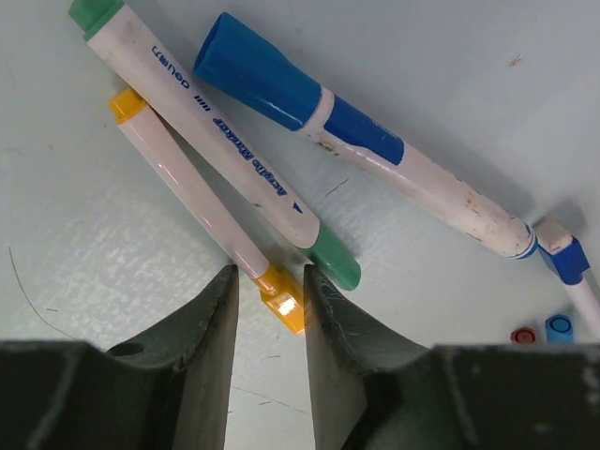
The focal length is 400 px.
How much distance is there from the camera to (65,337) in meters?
0.150

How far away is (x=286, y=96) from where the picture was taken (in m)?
0.103

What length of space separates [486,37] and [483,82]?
0.046 feet

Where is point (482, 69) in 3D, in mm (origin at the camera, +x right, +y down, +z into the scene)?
(56, -48, 128)

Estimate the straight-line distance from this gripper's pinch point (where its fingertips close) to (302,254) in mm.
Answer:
14

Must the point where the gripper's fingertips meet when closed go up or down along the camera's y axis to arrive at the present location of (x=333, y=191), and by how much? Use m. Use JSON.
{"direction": "up", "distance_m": 0.030}

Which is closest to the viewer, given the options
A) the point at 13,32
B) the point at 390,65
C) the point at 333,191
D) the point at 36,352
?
the point at 36,352

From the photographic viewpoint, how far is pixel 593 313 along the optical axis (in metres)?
0.212

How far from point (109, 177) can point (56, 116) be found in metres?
0.022

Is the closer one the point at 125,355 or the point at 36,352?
the point at 36,352

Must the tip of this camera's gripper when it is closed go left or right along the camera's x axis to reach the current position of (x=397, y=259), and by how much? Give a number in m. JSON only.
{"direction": "right", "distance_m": 0.051}

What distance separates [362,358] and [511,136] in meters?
0.114

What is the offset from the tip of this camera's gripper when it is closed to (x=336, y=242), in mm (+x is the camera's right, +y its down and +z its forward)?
(25, -12, 0)

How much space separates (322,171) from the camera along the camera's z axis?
0.443 ft

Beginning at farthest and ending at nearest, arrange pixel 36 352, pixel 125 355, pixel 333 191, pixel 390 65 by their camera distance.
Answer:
pixel 333 191, pixel 390 65, pixel 125 355, pixel 36 352

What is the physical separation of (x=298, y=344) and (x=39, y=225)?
117 millimetres

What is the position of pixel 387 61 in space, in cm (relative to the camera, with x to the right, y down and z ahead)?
(2.5, -4.8, 11.9)

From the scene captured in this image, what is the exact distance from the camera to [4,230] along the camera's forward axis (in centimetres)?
11.9

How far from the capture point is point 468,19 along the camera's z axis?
11.8 centimetres

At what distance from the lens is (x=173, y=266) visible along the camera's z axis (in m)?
0.143

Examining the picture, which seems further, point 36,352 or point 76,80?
point 76,80

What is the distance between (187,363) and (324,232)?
88 mm

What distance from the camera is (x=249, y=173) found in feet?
0.391

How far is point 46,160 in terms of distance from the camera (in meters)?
0.110

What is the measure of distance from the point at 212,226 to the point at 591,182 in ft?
0.499

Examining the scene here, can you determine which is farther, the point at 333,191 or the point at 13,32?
the point at 333,191

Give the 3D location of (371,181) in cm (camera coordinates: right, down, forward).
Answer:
(2.5, -1.5, 14.2)
